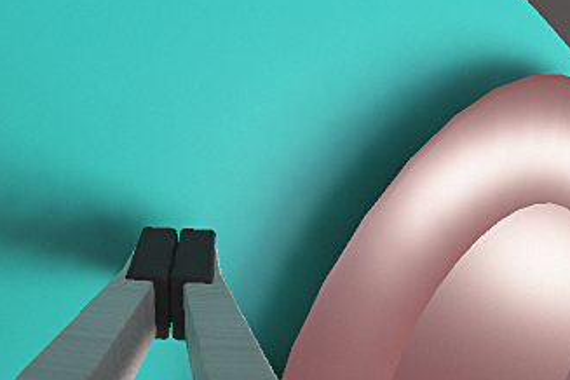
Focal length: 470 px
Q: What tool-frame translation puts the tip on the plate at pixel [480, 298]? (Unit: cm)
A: 11.0 to the right, 3.8 down, 2.7 forward
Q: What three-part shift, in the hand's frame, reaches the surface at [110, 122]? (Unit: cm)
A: 1.7 to the left, 3.4 up, 0.8 forward
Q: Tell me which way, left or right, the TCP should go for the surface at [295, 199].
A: right
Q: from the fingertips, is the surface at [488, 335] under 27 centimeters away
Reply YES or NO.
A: YES
